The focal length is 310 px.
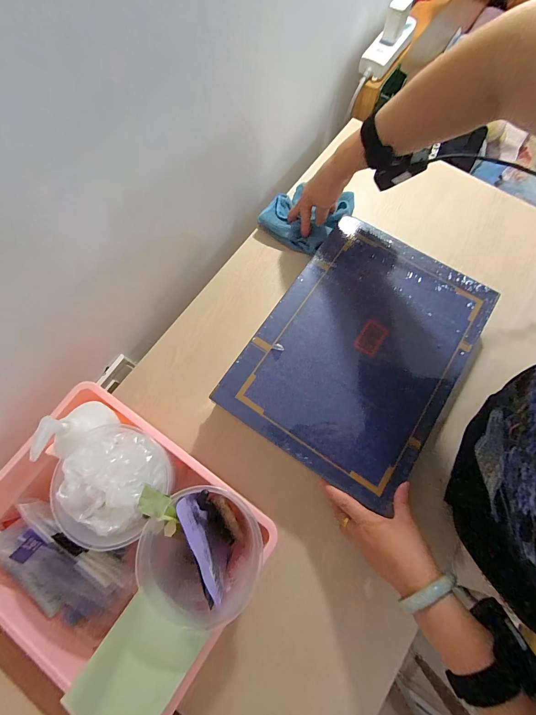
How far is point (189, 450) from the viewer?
470 millimetres

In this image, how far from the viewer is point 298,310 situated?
47.1 centimetres

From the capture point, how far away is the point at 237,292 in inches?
21.75

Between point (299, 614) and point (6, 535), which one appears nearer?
point (6, 535)

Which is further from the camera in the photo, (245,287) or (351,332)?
(245,287)

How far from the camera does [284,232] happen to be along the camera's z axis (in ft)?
1.89

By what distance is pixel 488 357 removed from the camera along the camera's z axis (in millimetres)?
528

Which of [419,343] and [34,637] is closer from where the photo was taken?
[34,637]

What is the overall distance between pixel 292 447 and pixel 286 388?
8.1 cm

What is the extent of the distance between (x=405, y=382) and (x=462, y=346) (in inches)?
4.15

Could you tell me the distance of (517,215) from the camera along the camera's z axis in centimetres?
61.0

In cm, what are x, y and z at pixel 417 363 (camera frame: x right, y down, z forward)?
(21.7, 0.8, 45.1)

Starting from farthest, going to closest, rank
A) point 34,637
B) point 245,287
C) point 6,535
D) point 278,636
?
point 245,287
point 278,636
point 6,535
point 34,637

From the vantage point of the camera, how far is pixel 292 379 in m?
0.44

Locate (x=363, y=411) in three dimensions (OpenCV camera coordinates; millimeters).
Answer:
(133, 75, 430)

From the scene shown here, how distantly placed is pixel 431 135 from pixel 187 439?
0.51m

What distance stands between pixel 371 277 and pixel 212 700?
61.9 centimetres

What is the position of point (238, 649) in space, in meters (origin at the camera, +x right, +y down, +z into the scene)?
(-0.040, 0.395, 0.418)

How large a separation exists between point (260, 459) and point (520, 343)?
1.582 ft

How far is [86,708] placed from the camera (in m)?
0.26

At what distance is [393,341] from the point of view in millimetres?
459

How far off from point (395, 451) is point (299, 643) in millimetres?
295

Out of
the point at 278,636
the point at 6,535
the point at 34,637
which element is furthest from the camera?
the point at 278,636
